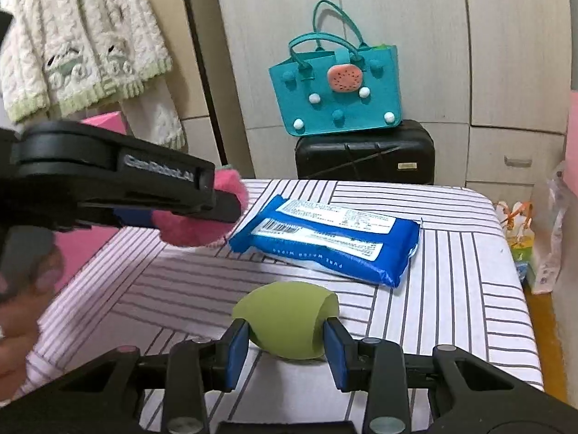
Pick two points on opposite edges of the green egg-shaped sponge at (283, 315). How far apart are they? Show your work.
Real size ≈ 3.4 cm
Edge pixels: (269, 352), (298, 281)
Size in pixels = sqrt((298 - 269)^2 + (352 - 281)^2) = 77 px
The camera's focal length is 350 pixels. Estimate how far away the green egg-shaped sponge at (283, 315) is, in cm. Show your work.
Distance from the camera = focal length * real size / size in pixels = 350 * 3.4 / 77 = 15.5 cm
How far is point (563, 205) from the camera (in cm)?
75.7
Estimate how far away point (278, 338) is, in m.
0.144
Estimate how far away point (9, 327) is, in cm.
9.8
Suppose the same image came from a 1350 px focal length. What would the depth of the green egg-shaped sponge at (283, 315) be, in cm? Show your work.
Distance from the camera = focal length * real size / size in pixels = 1350 * 3.4 / 77 = 59.6 cm
